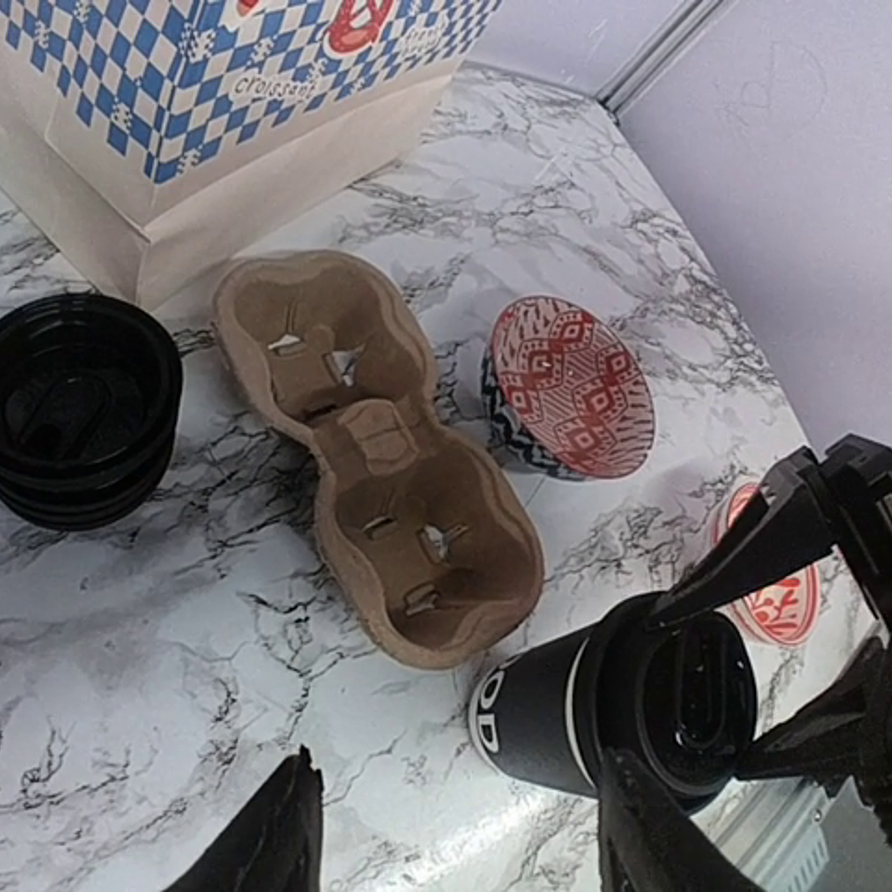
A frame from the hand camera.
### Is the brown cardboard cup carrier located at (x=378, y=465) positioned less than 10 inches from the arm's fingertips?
yes

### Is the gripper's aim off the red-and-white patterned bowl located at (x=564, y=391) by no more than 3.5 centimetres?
no

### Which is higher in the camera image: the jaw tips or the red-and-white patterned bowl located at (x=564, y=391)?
the red-and-white patterned bowl located at (x=564, y=391)

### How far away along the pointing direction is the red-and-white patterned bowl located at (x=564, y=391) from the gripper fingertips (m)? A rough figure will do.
0.32 metres

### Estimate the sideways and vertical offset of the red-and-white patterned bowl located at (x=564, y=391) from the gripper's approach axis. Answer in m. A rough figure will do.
right: 0.07 metres; down: 0.04 metres

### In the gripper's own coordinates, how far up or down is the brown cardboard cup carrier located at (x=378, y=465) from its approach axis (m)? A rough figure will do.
down: 0.03 metres

